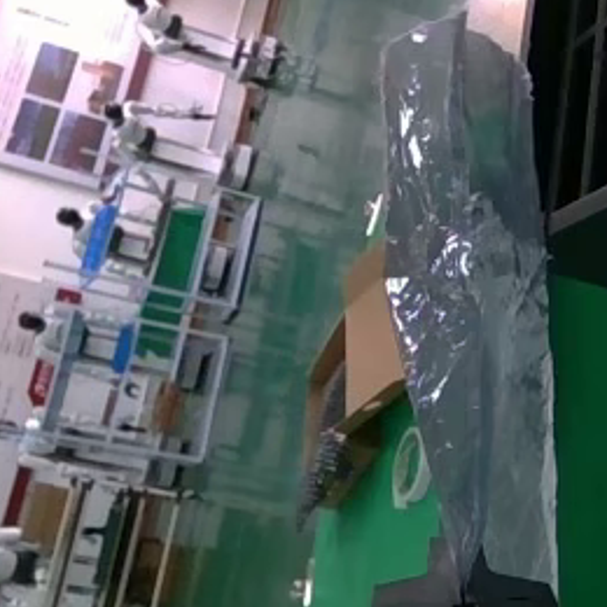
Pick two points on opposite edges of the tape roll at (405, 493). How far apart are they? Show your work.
Physical size ≈ 8.9 cm
Edge pixels: (412, 428), (412, 503)
Size in the image = 503 - 428 = 75 px
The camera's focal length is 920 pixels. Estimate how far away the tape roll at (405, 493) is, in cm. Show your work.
Depth = focal length × physical size / size in the image = 920 × 8.9 / 75 = 109.2 cm
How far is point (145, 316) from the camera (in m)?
6.39
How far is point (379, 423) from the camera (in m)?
1.22
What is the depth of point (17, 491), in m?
6.95
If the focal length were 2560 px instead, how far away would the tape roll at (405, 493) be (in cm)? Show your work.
Depth = focal length × physical size / size in the image = 2560 × 8.9 / 75 = 303.8 cm
